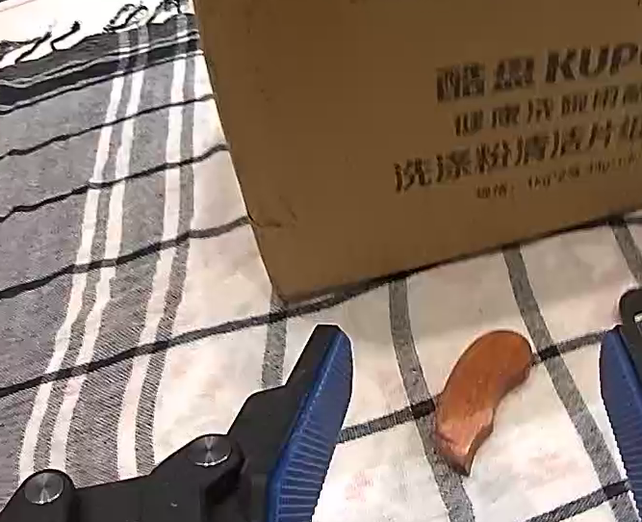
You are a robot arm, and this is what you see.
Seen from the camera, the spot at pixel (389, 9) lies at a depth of 6 inches.
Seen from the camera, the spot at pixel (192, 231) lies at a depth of 11 inches.
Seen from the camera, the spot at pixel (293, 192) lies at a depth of 8 inches.
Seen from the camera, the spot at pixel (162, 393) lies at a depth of 9 inches.
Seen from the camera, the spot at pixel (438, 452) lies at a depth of 8 inches.
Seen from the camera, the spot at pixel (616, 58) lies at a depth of 7 inches.
